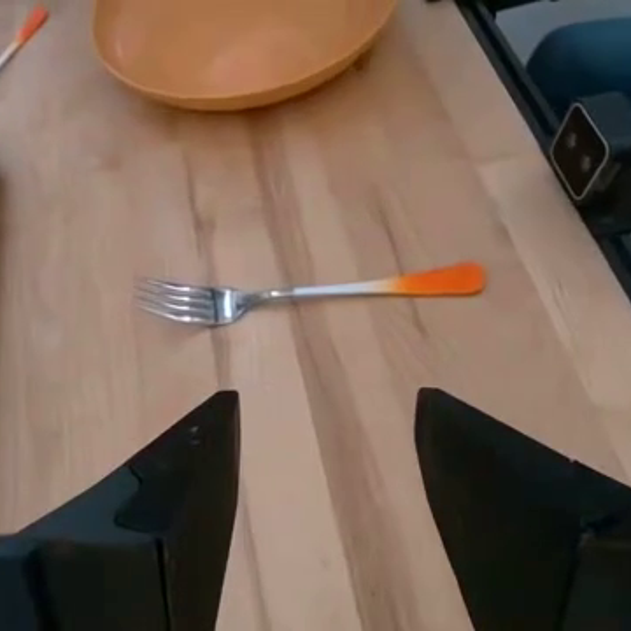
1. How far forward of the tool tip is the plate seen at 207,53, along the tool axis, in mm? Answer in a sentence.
The axial distance from the jaws to the plate seen at 207,53 is 412 mm.
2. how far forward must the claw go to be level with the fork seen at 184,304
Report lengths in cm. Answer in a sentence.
The approach depth from the fingertips to the fork seen at 184,304 is about 23.8 cm.
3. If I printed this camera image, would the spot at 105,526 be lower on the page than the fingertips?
Yes.
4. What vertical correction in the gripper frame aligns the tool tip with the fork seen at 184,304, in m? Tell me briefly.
Move the gripper 0.055 m down.
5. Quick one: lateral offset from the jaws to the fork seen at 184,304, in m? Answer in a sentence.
The TCP must translate sideways to align with the fork seen at 184,304, by 0.068 m left.
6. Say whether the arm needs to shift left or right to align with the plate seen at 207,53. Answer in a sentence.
Measured against the claw, the plate seen at 207,53 lies left.
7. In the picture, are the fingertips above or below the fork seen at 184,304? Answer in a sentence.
The fingertips appear below the fork seen at 184,304 in the picture.
